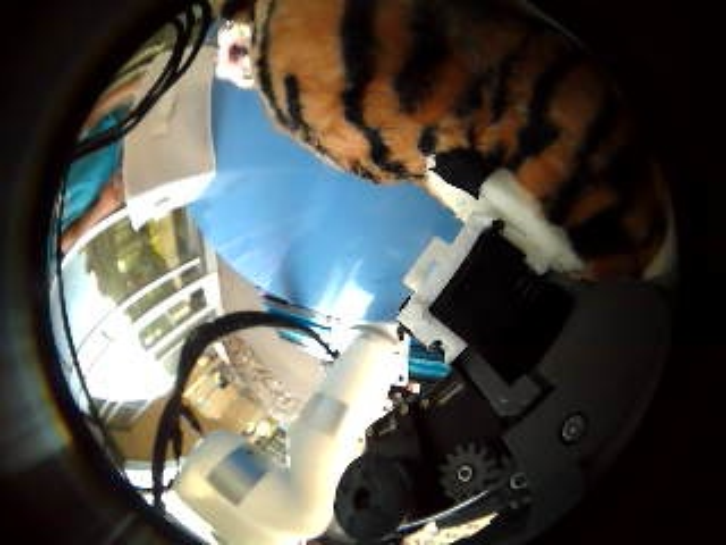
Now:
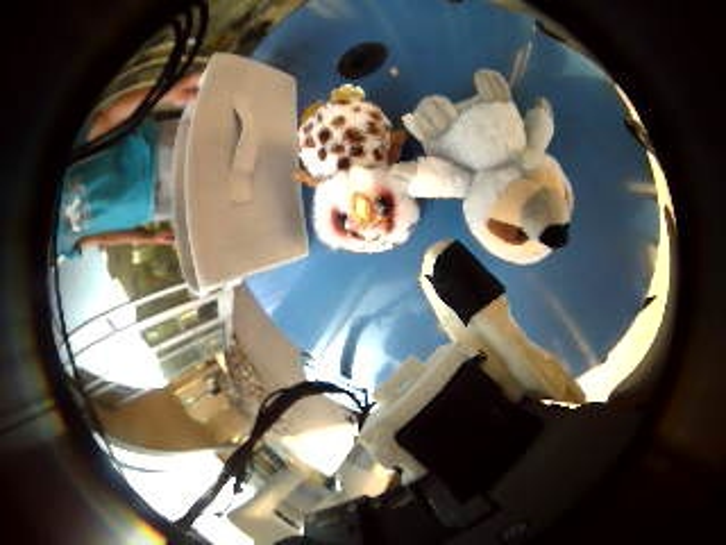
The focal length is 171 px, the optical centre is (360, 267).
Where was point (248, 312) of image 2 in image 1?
[234, 290]
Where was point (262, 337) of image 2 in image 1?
hidden
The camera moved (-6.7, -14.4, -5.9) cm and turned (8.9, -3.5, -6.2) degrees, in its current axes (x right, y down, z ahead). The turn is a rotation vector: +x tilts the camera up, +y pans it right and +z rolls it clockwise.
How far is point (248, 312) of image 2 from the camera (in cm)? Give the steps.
Match in image 1: (234, 290)
Lens distortion: too large to triangulate
Estimated depth: about 229.6 cm
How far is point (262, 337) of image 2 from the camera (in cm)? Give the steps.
Match in image 1: hidden, so can't triangulate
Estimated depth: about 227.7 cm
